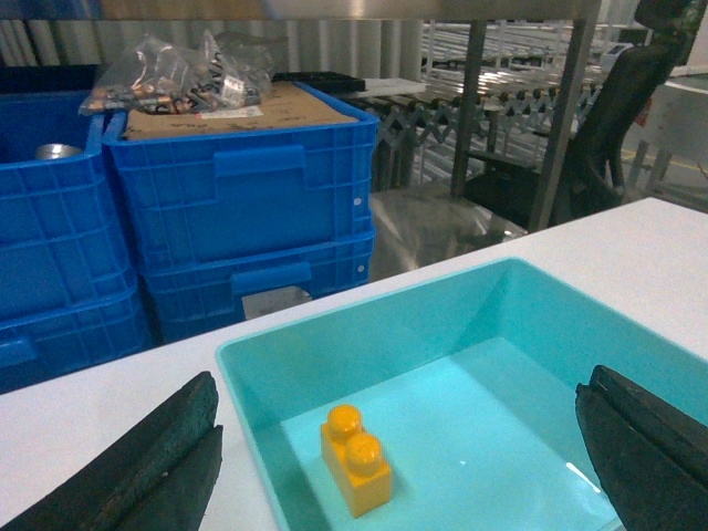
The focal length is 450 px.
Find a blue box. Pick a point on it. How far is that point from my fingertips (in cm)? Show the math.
Where the fingertips would meet: pixel (403, 377), depth ≈ 10.0 cm
Blue box: pixel (227, 196), depth ≈ 53.6 cm
Ahead = object depth - fingertip depth = 53.6 - 10.0 = 43.6 cm
Right of the fingertips ≈ -17.3 cm
Down from the fingertips ≈ -11.9 cm
Distance = √(ahead² + right² + down²) = √(43.6² + (-17.3)² + (-11.9)²) = 48.4 cm
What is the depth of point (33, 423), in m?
0.41
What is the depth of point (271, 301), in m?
0.63
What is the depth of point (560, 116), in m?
1.16
